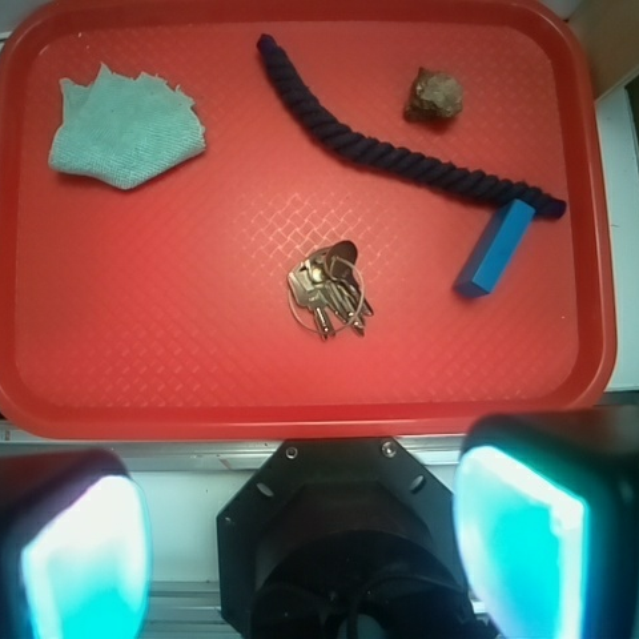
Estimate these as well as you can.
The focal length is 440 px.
Can you estimate how wide the rock at (434, 95) actually is? (Unit: metres)
=> about 0.033 meters
Could you estimate how far the rock at (434, 95) is from the camera? (Unit: metres)
=> about 0.268 meters
